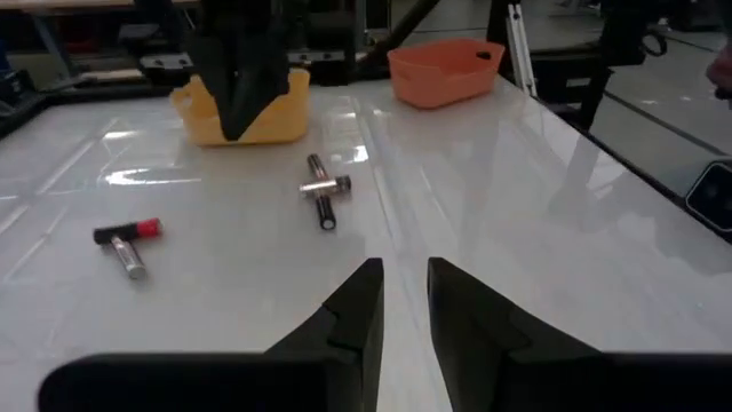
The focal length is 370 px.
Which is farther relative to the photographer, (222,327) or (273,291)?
(273,291)

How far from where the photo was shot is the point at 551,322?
0.777 ft

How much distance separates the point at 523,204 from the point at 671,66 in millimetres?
4092

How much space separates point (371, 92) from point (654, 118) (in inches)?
104.29

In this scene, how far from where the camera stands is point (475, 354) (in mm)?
69

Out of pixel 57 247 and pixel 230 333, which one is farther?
pixel 57 247

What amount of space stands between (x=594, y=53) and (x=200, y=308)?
2.454ft

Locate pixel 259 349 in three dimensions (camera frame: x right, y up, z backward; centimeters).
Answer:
(-6.7, -8.6, -22.7)

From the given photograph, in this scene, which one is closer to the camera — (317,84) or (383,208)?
(383,208)

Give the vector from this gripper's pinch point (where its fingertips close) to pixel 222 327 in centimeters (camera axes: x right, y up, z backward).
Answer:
(-10.5, -5.8, -13.0)

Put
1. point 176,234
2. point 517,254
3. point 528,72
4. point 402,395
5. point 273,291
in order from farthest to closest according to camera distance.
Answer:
point 528,72 > point 176,234 > point 517,254 > point 273,291 > point 402,395

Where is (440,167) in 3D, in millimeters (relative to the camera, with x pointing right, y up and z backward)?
(77, 44, -393)

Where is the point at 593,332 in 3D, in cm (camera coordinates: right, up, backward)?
(14.1, -7.7, -23.0)

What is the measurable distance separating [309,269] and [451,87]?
336 millimetres

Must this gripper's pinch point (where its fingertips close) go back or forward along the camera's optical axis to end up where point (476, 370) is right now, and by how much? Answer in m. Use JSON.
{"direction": "back", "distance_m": 0.041}

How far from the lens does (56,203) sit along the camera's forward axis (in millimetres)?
358

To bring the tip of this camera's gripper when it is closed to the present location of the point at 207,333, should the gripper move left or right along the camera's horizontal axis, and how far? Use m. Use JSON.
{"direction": "left", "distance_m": 0.114}

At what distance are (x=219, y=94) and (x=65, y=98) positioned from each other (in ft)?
1.545

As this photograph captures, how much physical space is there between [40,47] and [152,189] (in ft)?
11.688

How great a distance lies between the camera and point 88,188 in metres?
0.379

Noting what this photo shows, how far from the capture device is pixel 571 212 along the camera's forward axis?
326 mm

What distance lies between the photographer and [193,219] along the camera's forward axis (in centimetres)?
33.3

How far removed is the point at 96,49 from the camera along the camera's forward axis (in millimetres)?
2870

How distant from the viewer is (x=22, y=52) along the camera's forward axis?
9.245 ft

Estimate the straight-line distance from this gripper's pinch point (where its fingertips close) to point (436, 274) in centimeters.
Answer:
1.9

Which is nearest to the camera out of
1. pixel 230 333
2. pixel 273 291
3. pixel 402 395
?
pixel 402 395

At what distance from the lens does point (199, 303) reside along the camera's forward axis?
0.256m
